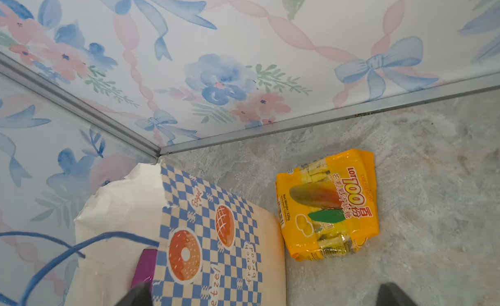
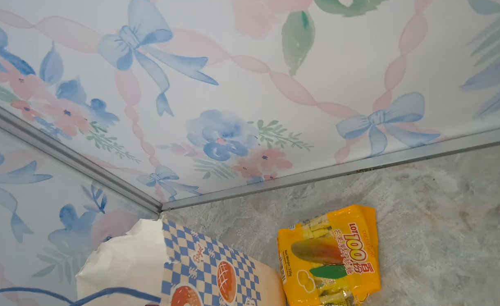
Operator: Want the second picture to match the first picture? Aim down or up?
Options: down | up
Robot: down
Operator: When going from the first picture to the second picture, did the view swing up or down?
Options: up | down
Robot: up
